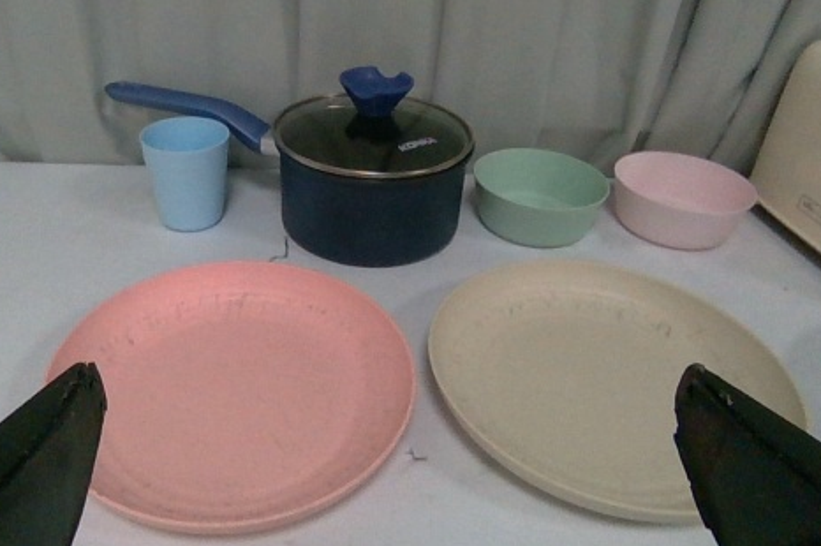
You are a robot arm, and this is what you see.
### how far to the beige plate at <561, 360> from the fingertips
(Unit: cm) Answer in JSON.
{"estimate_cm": 41.8}

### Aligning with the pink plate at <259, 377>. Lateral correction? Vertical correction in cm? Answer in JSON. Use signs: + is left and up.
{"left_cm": 4.2, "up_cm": -25.0}

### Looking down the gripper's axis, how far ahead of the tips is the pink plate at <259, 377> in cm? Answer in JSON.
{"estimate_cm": 27.1}

